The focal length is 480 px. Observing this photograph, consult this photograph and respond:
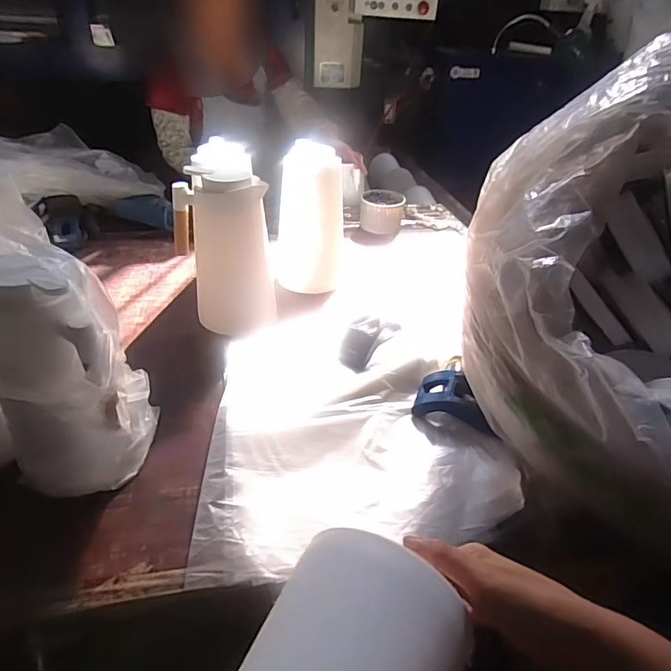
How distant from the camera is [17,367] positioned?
44.1 cm

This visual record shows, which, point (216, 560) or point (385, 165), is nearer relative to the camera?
point (216, 560)

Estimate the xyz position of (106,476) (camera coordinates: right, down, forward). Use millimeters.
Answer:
(-242, 149, 509)

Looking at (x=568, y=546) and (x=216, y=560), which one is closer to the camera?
(x=216, y=560)

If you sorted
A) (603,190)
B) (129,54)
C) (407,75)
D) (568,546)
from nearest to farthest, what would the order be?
(568,546) < (603,190) < (129,54) < (407,75)

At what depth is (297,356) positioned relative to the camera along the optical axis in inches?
30.00

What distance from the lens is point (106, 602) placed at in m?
0.440

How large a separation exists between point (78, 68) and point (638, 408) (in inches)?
94.41

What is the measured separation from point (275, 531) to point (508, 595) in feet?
0.830

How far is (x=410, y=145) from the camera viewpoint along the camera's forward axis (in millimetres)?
2499

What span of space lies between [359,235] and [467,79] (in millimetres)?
1488

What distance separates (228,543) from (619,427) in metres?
0.378

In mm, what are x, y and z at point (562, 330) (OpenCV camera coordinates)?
(221, -5, 470)

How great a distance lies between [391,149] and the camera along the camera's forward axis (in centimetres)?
253.8

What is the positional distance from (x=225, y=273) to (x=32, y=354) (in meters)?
0.354

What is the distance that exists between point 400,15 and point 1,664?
2412mm

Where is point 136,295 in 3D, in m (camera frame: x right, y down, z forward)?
(-0.363, -0.073, 0.877)

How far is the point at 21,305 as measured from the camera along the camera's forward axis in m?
0.437

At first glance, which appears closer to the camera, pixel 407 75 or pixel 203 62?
pixel 203 62

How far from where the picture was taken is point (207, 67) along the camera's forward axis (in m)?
1.438

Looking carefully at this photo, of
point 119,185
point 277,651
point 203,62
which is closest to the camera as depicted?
point 277,651

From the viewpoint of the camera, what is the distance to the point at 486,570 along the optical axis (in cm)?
33.1

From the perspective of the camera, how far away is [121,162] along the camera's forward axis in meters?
1.498
